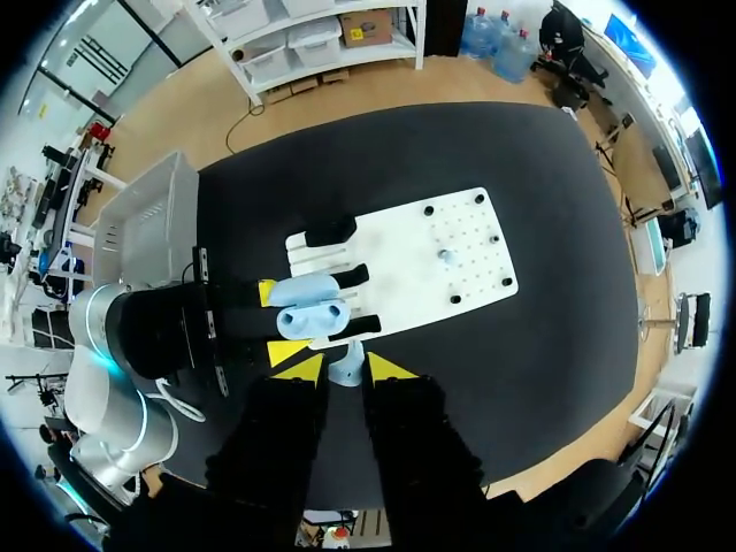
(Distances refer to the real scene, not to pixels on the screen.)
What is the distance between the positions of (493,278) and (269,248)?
12.43 inches

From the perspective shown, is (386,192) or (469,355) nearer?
(469,355)

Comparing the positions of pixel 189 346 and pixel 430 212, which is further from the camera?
pixel 430 212

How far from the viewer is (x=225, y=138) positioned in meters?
1.32

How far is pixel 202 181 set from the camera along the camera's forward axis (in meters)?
0.38

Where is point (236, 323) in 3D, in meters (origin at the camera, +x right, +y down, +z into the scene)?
(-0.176, 0.083, 0.329)

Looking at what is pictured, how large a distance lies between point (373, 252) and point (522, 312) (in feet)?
0.75

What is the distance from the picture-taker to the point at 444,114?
0.33 meters

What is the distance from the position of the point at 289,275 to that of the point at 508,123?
1.503ft

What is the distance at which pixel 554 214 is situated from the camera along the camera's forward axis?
28.4 cm

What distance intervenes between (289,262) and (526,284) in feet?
1.11

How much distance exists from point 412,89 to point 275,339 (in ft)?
5.28

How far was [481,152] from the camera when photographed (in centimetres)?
31.5

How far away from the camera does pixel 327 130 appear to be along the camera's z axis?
0.36 metres

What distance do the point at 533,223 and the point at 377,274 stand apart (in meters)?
0.25

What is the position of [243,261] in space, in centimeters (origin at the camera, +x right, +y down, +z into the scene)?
(-16.7, -1.0, 34.2)

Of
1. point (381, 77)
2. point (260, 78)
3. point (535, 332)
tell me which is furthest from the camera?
point (381, 77)

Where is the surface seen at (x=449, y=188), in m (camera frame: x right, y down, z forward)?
(0.136, -0.115, 0.316)

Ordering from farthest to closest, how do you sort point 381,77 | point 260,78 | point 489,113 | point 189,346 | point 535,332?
point 381,77 > point 260,78 > point 489,113 > point 535,332 > point 189,346

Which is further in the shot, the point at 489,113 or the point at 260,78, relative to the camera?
the point at 260,78

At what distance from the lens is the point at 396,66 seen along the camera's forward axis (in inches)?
48.12

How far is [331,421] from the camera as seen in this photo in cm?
29.1

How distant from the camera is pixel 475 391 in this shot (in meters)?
0.27
